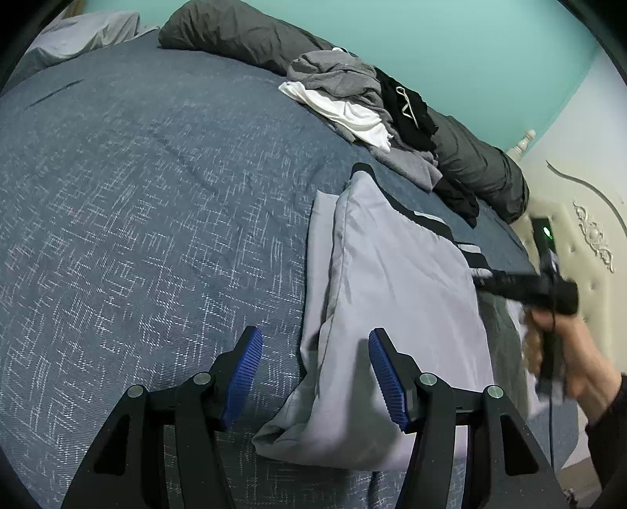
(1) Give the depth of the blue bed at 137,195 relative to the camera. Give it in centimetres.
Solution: 15.4 centimeters
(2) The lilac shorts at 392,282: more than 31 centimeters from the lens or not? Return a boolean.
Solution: False
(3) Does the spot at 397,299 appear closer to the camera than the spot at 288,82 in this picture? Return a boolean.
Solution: True
